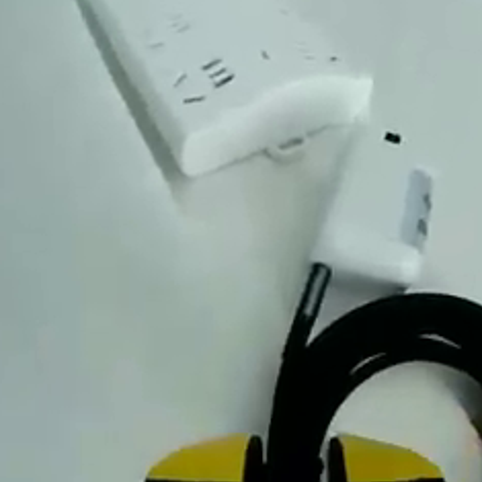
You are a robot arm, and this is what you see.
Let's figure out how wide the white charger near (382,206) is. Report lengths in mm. 31 millimetres wide.
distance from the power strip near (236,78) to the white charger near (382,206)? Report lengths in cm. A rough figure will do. Roughly 8 centimetres.
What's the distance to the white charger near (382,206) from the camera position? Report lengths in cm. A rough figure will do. 13 centimetres.
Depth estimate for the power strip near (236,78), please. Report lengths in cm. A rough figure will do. It's 16 centimetres away.
